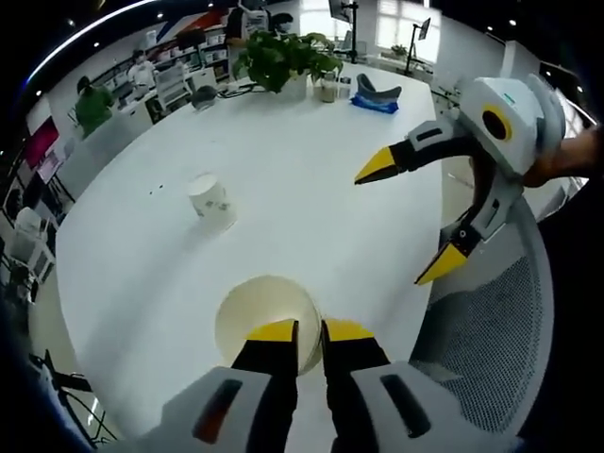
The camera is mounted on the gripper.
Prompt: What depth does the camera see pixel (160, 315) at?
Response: Approximately 234 mm

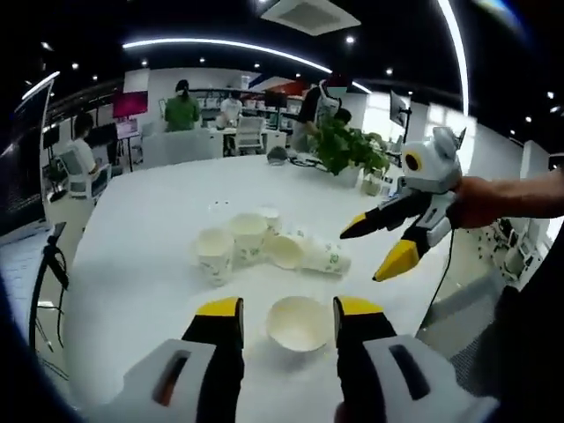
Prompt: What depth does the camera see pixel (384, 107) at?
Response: Approximately 4457 mm

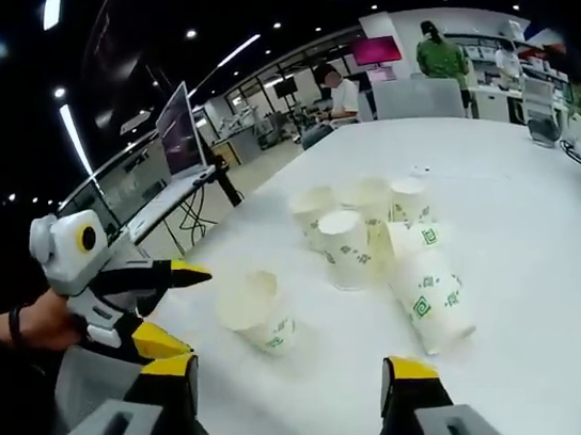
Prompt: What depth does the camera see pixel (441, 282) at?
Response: Approximately 158 mm

